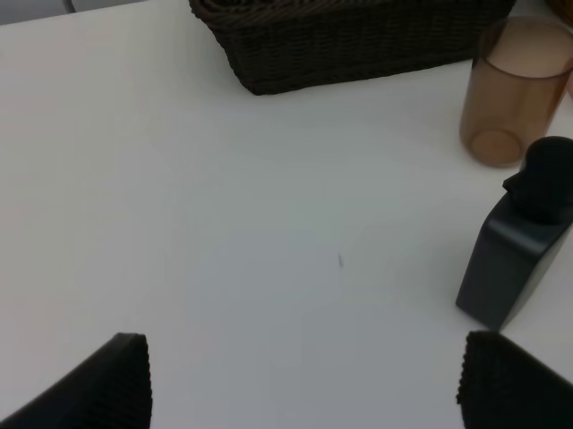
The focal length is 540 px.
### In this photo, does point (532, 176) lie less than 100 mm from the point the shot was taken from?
no

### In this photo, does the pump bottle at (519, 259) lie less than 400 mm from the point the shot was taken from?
yes

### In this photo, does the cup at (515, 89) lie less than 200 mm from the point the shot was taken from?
no

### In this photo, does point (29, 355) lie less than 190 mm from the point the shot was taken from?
no

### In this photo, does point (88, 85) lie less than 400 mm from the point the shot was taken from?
no

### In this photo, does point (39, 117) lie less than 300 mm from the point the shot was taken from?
no

